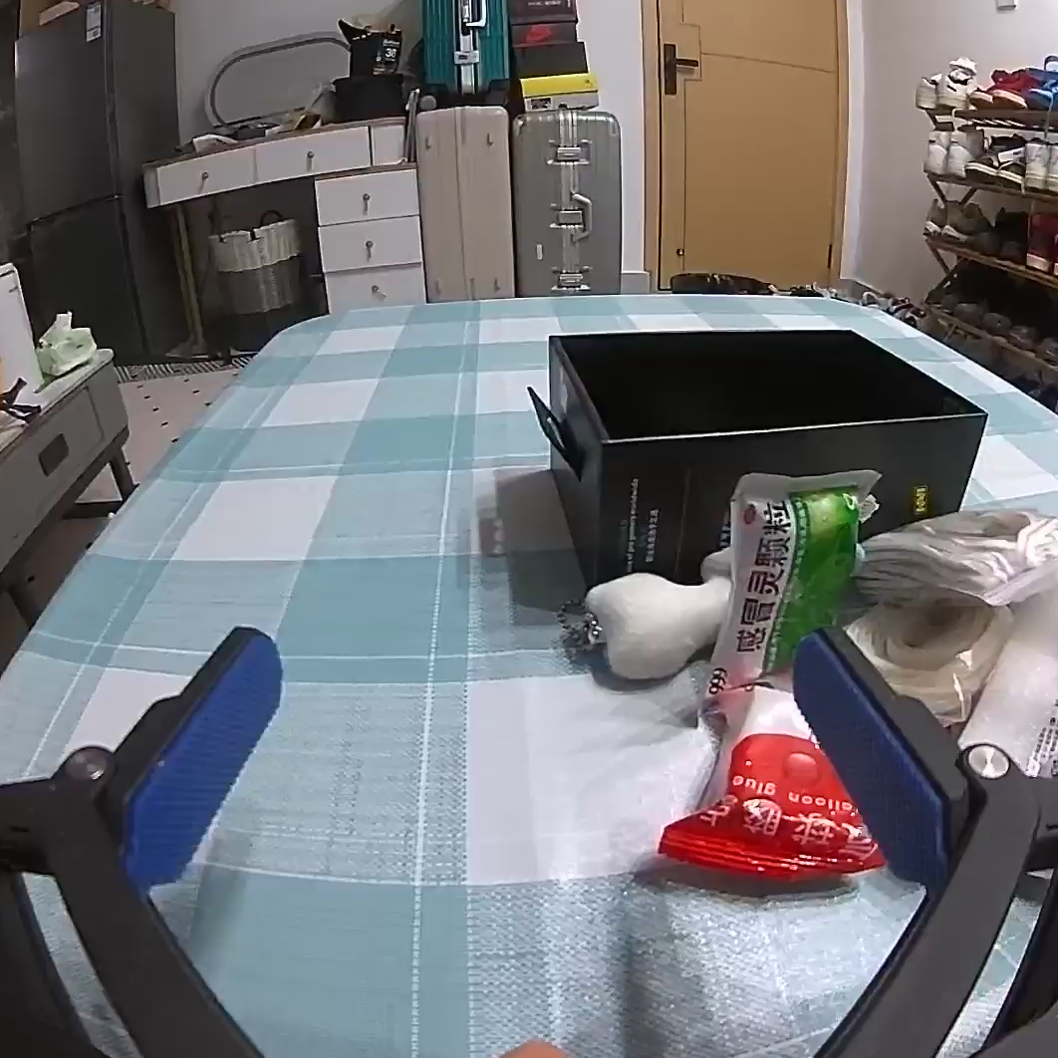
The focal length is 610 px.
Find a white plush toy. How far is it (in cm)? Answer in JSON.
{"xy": [657, 619], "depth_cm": 19.4}
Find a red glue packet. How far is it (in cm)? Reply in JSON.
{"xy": [773, 806], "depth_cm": 12.5}
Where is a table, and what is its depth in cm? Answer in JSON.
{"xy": [365, 488], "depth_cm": 31.5}
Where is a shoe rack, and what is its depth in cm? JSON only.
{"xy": [1020, 210], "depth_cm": 124.1}
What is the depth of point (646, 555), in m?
0.216
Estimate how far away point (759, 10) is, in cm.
192.8
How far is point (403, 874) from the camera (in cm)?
13.3
